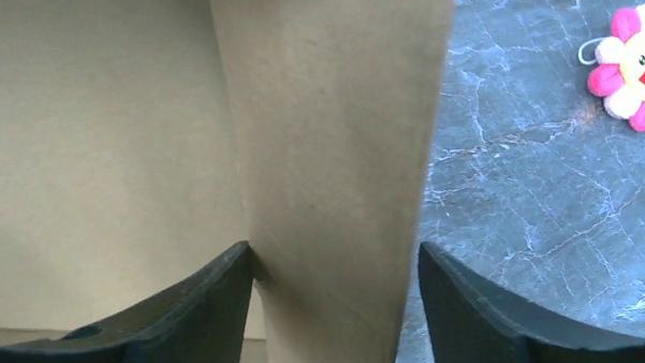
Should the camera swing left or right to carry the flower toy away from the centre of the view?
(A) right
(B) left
B
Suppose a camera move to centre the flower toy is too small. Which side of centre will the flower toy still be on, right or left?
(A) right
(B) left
A
